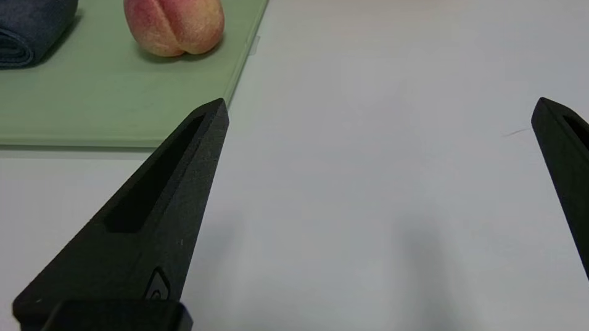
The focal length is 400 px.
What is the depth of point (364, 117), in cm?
28.0
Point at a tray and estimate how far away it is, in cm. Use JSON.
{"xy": [109, 95], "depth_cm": 29.4}
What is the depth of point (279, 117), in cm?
28.0
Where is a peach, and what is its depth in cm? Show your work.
Position in the image: (172, 1)
Edge pixels: (124, 11), (220, 1)
Span in the image = sqrt((220 - 124)^2 + (11 - 1)^2) = 97 px
True span: about 6.9 cm
Depth = focal length * true span / span in the image = 400 * 6.9 / 97 = 28.5 cm
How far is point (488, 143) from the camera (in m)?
0.261
